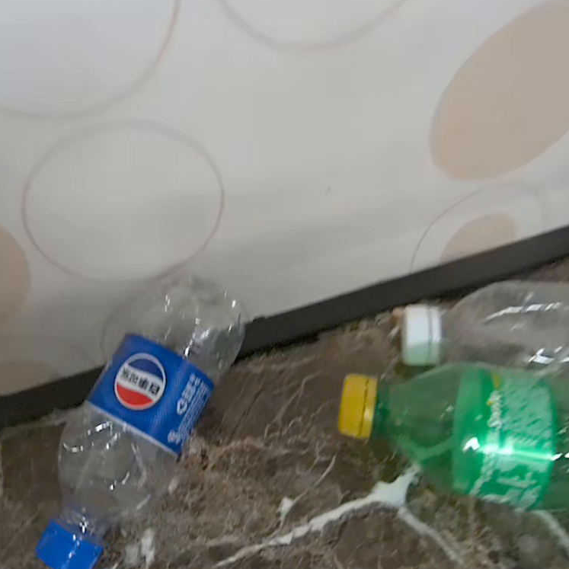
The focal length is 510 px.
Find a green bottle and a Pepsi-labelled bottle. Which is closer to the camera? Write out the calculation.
Green bottle: pixel (519, 440), depth ≈ 22.5 cm
Pepsi-labelled bottle: pixel (123, 440), depth ≈ 25.5 cm
Depths: 22.5 < 25.5
Closer: green bottle
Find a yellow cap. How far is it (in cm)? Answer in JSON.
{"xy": [356, 402], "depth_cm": 25.8}
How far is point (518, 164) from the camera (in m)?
0.32
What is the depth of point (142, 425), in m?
0.26
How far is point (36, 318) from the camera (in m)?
0.31
